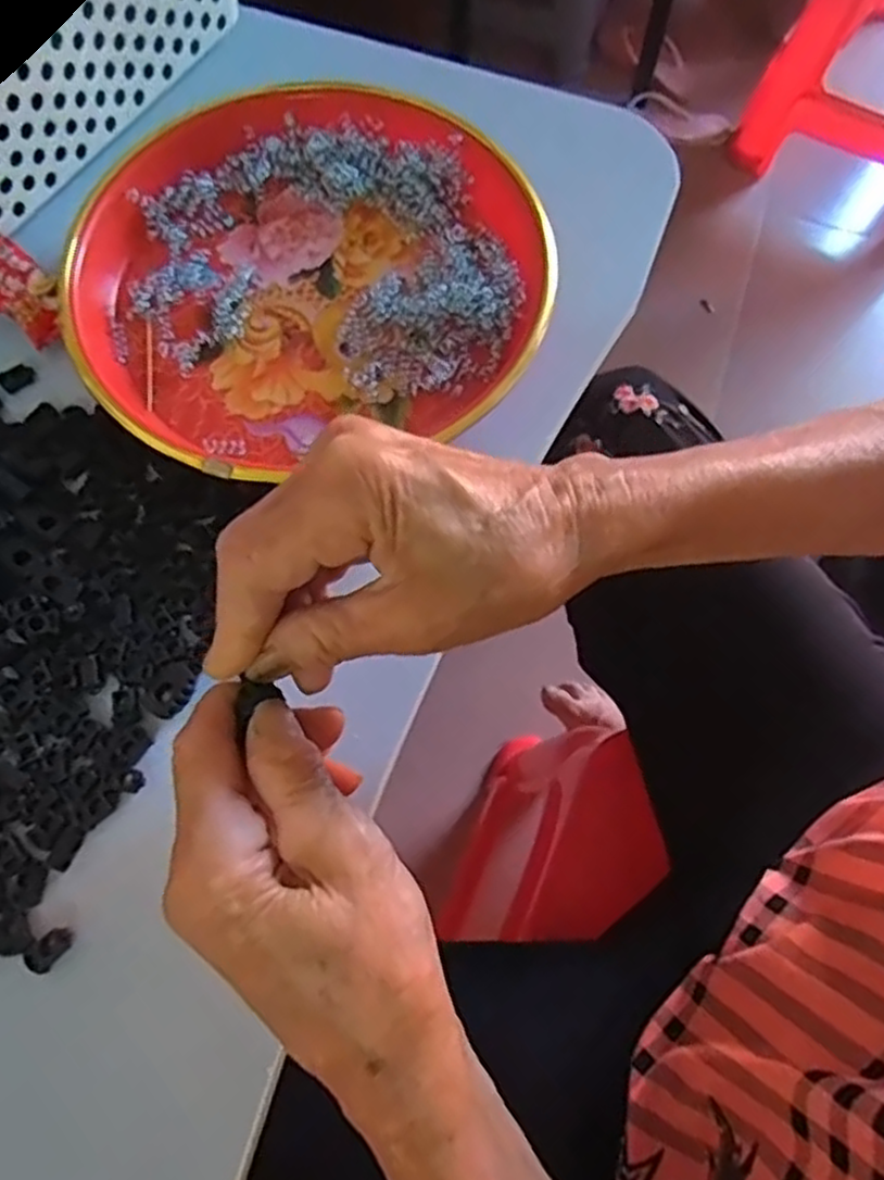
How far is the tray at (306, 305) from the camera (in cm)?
36.8
